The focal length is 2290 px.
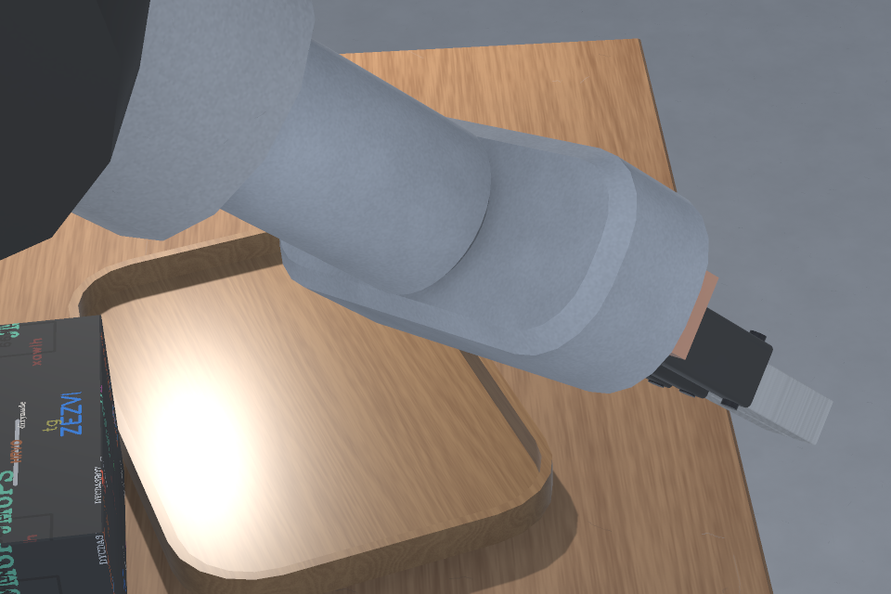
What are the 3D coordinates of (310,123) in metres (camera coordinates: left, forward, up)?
(0.028, 0.480, 0.036)

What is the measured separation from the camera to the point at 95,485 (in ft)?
3.241

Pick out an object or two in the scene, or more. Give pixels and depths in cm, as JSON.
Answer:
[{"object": "tray", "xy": [302, 427], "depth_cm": 116.9}]

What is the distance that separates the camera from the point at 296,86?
0.459 meters

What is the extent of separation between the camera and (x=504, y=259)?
0.510 meters

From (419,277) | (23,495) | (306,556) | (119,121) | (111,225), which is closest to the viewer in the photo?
(119,121)

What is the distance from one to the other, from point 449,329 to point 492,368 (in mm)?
660

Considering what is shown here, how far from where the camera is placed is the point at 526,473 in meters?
1.133

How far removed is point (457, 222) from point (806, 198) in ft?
6.463

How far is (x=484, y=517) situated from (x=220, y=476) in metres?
0.142

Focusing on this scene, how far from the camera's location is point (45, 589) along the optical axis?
3.202 ft

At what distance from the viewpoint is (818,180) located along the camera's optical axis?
246.9cm

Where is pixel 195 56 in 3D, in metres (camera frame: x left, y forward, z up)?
(0.048, 0.443, 0.047)

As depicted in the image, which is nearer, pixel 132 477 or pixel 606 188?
pixel 606 188

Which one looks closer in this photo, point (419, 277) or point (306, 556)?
point (419, 277)

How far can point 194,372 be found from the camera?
1.210 m

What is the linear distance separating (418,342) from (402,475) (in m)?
0.110

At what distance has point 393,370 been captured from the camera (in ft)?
3.955
